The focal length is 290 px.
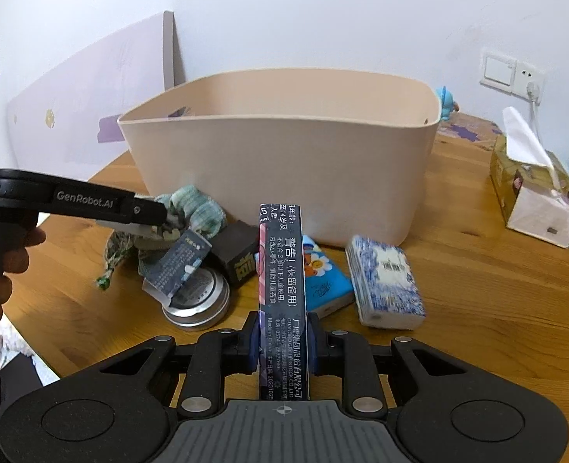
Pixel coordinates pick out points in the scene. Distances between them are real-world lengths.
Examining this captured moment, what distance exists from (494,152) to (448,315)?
0.828ft

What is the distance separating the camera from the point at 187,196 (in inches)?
8.80

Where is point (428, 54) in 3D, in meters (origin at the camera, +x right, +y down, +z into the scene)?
(0.320, -0.404, 0.504)

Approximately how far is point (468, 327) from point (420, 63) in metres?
0.60

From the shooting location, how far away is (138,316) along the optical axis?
20.9 centimetres

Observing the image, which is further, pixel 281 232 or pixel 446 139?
pixel 446 139

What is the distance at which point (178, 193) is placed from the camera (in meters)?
0.22

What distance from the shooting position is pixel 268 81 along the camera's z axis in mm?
355

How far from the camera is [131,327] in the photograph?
0.20 metres

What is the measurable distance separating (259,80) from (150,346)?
36.8 cm

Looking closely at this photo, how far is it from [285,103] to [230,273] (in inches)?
10.22

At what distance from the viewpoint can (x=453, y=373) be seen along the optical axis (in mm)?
65

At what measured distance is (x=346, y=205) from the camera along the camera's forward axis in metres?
0.20

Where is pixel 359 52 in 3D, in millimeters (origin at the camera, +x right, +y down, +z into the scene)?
(171, -417, 565)

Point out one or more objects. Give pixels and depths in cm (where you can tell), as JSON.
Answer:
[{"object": "blue pack", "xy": [325, 283], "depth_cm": 19.6}, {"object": "round tin", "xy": [197, 302], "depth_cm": 19.2}, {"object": "tissue box", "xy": [535, 200]}, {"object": "green sock", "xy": [197, 208], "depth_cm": 22.6}, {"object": "small black cube", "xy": [238, 251], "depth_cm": 21.3}]

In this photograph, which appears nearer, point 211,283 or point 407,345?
point 407,345

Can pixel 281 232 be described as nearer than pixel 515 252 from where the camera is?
Yes

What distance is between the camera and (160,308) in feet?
0.70
